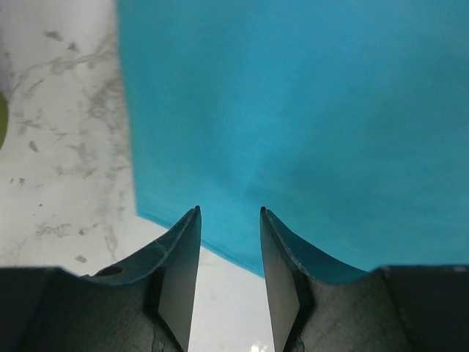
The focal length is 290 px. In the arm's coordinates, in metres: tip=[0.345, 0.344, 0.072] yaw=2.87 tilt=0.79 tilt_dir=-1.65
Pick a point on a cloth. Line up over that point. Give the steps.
Cloth: at (319, 111)
Going straight down, the gripper lands at: (245, 197)
Gap right in the image ≈ 0.050 m
Gap up in the image ≈ 0.060 m
Image right, in the arm's axes = (cos(yaw), sin(yaw)) = (cos(2.87), sin(2.87)) = (-0.963, 0.268)
Image up, in the arm's axes = (-sin(yaw), cos(yaw)) = (-0.268, -0.963)
Move = gap right · image right + gap up · image up = 0.050 · (-0.963, 0.268) + 0.060 · (-0.268, -0.963) = (-0.064, -0.044) m
Target = tip + move = (0.345, 0.344) + (-0.064, -0.044) = (0.281, 0.300) m
Distance to move = √((-0.064)² + (-0.044)²) = 0.078 m
Lined up before moving (within 0.02 m)? 0.078 ≥ 0.02, so no
